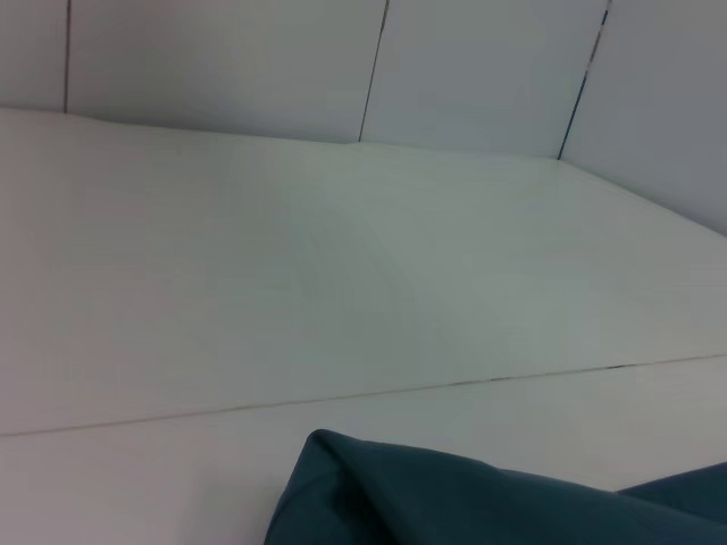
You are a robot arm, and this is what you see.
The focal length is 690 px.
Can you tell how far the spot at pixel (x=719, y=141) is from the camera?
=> 93.4 cm.
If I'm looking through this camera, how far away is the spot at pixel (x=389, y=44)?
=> I'd estimate 96.7 cm.
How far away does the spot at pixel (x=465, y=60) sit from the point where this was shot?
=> About 102.6 cm from the camera.
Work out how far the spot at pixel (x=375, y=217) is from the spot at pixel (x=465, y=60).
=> Close to 42.3 cm.
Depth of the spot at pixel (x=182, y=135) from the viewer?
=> About 87.5 cm.
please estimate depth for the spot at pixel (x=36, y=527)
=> The camera is 27.7 cm from the spot at pixel (x=36, y=527).
